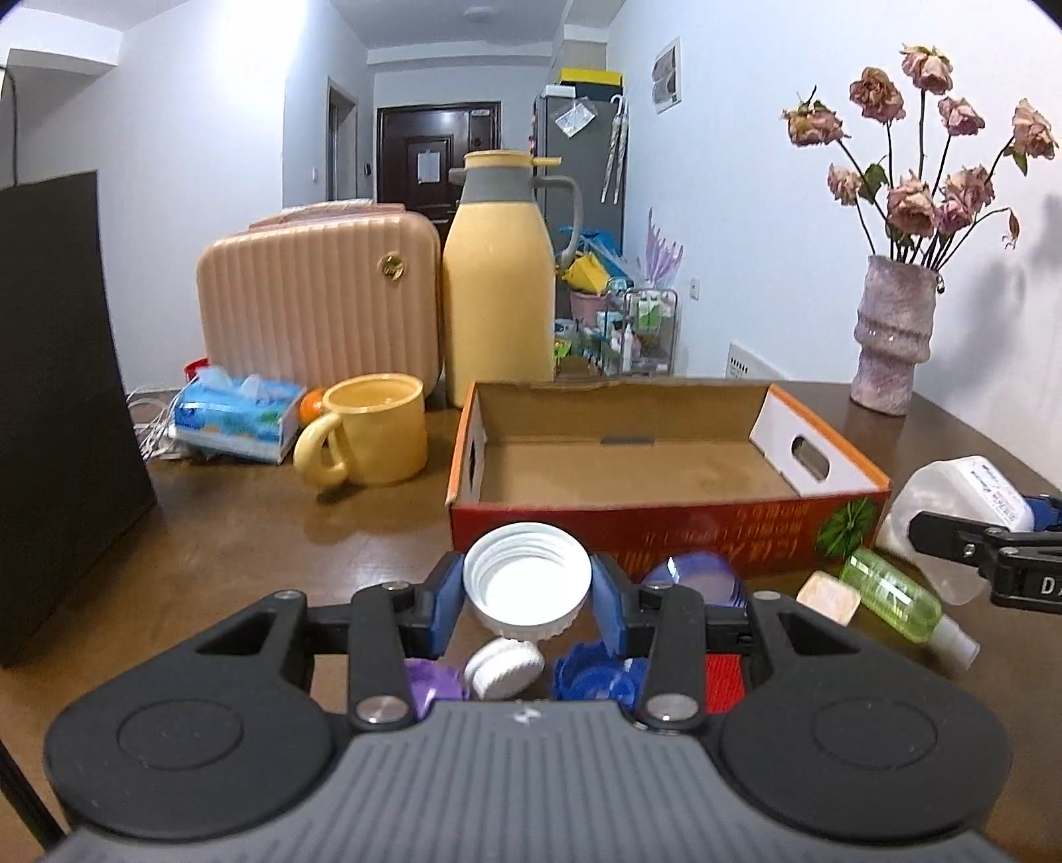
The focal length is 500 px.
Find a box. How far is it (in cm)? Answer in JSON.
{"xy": [650, 471], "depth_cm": 47.3}
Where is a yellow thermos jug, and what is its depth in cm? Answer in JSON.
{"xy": [499, 271], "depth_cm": 53.7}
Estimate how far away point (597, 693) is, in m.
0.24
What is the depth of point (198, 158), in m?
2.04
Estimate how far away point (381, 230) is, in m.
0.50
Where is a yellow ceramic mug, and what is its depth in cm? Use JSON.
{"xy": [374, 429], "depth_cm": 41.8}
